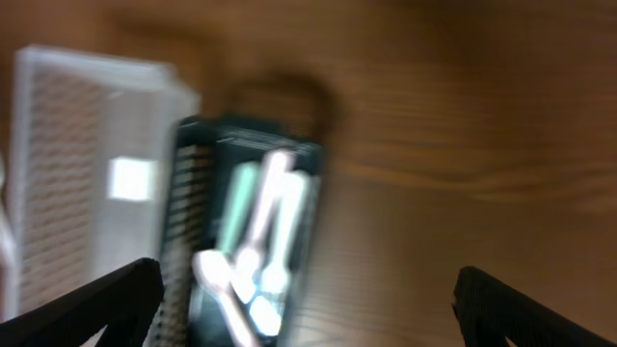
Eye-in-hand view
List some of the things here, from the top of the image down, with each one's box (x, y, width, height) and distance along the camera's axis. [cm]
- white plastic basket: [8, 46, 192, 268]; 34.8 cm
- dark green basket: [150, 116, 172, 231]; 32.9 cm
- white plastic spoon: [232, 149, 62, 155]; 34.3 cm
- white plastic spoon: [261, 171, 49, 123]; 34.4 cm
- white plastic spoon: [193, 250, 68, 97]; 34.1 cm

